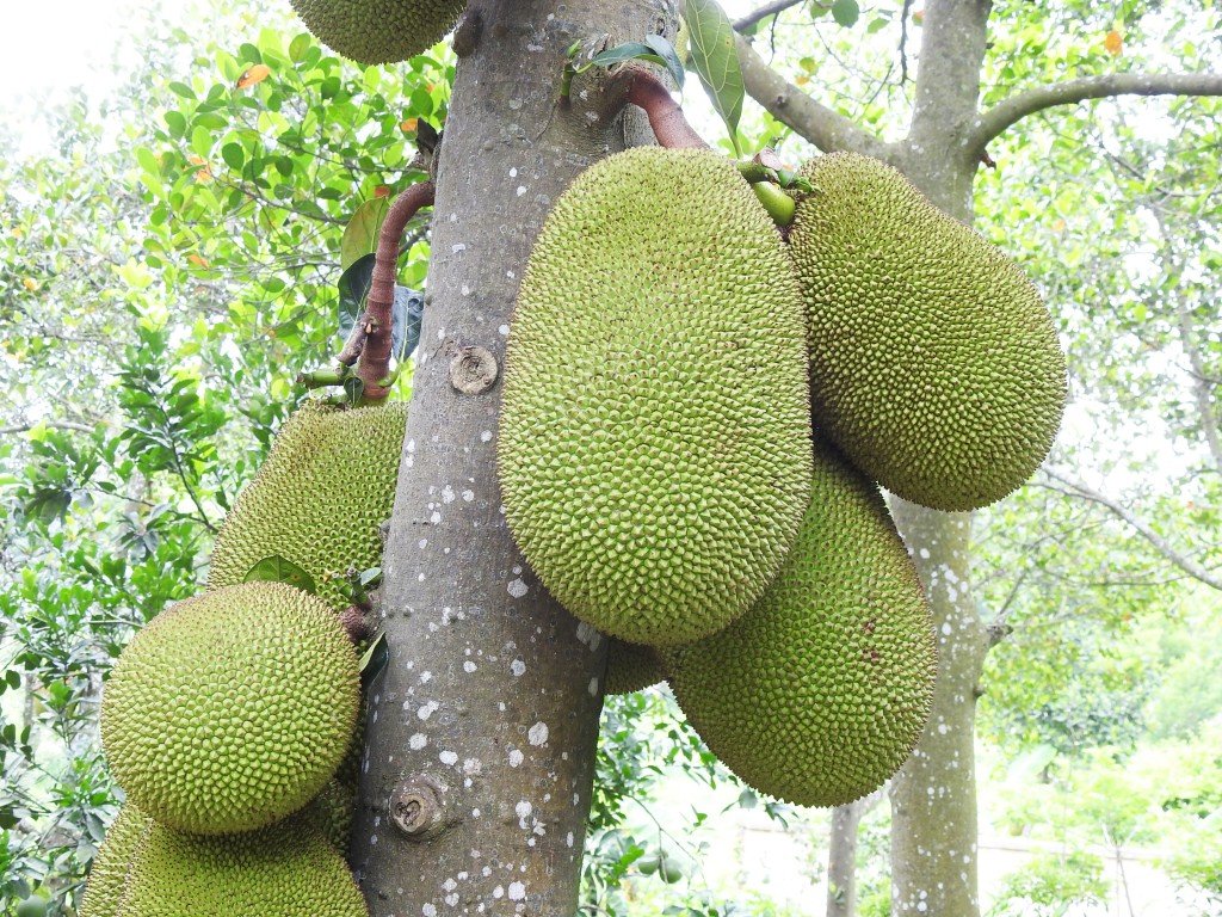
How much farther away does the reddish brown stem at (387, 291) sit than the jackfruit at (655, 400)?
approx. 0.34 m

Say which is nearer to the lens: point (61, 622) or point (454, 461).
point (454, 461)

Is point (498, 36) less than 0.5 m out from the lens? Answer yes or no.
no

Tell me how far it is between the reddish brown stem at (387, 291) and the jackfruit at (655, 400).
approx. 0.44 m

